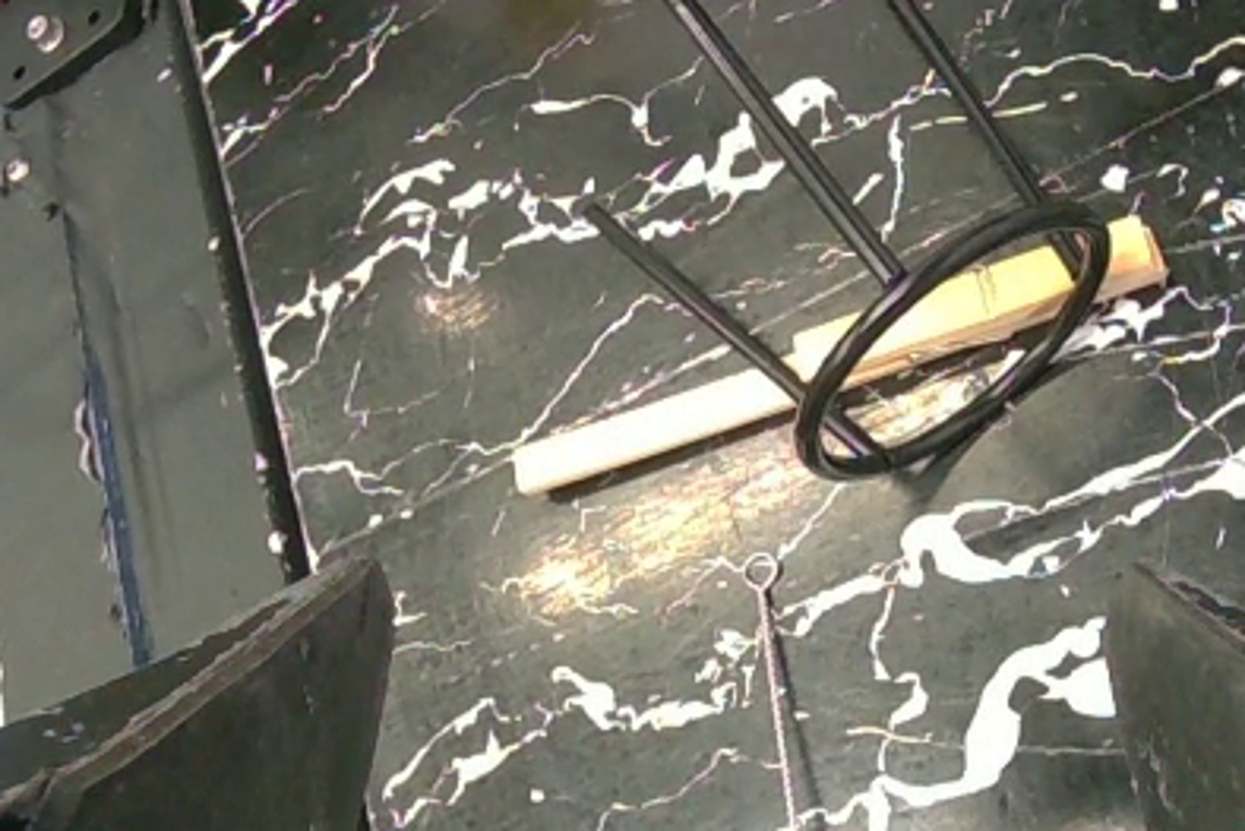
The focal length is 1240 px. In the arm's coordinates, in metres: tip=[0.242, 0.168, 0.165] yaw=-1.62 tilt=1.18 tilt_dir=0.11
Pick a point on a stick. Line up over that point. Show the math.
Stick: pixel (687, 421)
Spot straight below the gripper: (989, 686)
Error right in the picture ≈ -0.075 m
Error up in the picture ≈ 0.069 m
Picture right, in the arm's axes = (cos(yaw), sin(yaw)) = (cos(-1.62), sin(-1.62)) = (-0.049, -0.999)
Picture up, in the arm's axes = (-sin(yaw), cos(yaw)) = (0.999, -0.049)
Move = error right × picture right + error up × picture up = -0.075 × (-0.049, -0.999) + 0.069 × (0.999, -0.049) = (0.073, 0.072) m
Goal = tip + move = (0.242, 0.168) + (0.073, 0.072) = (0.315, 0.240) m
Length of the move = √(0.073² + 0.072²) = 0.103 m
Lined up before moving (within 0.02 m)? 0.103 ≥ 0.02, so no
